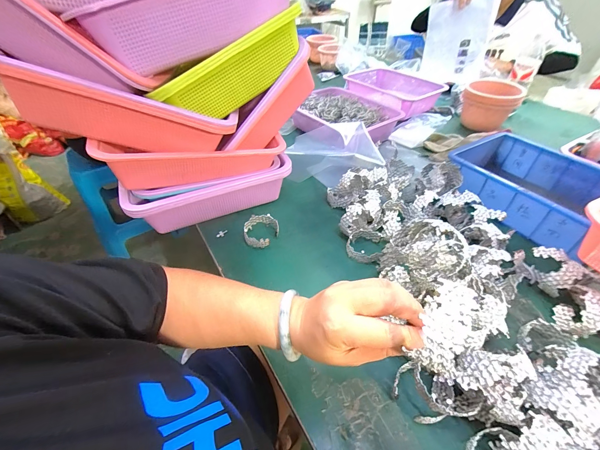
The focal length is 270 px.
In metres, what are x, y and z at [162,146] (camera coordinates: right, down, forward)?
(-0.215, -0.122, 0.428)

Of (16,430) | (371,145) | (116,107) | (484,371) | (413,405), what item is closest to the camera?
(16,430)

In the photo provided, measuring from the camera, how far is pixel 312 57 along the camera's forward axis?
4.269ft

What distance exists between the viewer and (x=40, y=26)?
295 millimetres

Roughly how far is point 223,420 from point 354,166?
0.56m

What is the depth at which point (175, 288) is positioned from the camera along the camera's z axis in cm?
30.0

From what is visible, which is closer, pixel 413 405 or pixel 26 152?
pixel 413 405

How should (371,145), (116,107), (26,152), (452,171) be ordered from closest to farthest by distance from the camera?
(116,107), (452,171), (371,145), (26,152)

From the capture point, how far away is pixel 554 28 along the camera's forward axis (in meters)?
1.01

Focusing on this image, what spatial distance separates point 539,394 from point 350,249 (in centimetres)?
27.4

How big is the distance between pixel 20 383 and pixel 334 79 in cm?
127.8

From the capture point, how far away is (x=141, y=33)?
329 mm

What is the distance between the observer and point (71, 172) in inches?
43.06

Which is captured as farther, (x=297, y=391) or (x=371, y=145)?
(x=371, y=145)

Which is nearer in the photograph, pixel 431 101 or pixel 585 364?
pixel 585 364

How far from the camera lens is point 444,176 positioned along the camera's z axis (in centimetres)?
56.8

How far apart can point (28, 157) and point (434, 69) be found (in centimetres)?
270.8

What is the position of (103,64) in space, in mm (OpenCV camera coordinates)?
(-231, -189, 322)

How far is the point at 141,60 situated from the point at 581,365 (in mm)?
612

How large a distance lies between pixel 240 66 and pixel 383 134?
0.45 meters

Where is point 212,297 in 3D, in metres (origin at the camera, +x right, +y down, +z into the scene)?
(-0.094, 0.078, 0.294)

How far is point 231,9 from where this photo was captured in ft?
1.21

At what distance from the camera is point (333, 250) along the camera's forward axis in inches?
19.05
